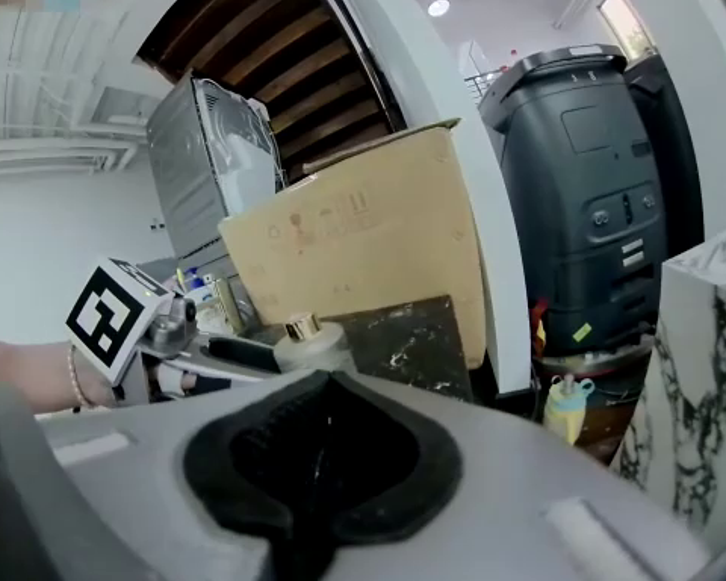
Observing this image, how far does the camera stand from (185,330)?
0.163 meters

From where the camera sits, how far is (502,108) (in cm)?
52.8

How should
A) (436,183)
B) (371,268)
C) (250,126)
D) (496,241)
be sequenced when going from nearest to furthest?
1. (436,183)
2. (371,268)
3. (496,241)
4. (250,126)

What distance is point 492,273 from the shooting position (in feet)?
1.806

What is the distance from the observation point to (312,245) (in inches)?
16.10

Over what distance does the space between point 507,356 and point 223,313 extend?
30.67 inches

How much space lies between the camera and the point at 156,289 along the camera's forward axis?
5.69 inches

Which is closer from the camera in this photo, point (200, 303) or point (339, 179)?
point (339, 179)

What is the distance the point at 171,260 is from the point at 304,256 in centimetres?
242.1

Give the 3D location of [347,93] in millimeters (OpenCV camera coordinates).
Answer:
(-80, -1508, 1372)

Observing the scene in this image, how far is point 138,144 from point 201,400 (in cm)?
277.5

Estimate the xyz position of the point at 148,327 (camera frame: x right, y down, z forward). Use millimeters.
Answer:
(-153, 32, 125)

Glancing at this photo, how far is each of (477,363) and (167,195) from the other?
1.393 m

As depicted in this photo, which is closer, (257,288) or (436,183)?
(436,183)

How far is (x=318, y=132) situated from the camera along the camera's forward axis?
171.5 centimetres

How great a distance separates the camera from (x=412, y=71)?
49.2cm

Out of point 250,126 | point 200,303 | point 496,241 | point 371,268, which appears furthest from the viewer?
point 250,126

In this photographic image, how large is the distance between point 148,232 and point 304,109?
2.075m

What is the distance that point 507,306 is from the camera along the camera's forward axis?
57.0 cm

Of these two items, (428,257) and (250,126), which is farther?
(250,126)

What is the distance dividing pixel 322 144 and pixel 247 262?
1.911 metres

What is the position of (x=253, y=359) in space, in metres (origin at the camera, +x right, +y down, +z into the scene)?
(-0.109, 0.072, 0.213)

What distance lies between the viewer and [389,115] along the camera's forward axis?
5.421 ft
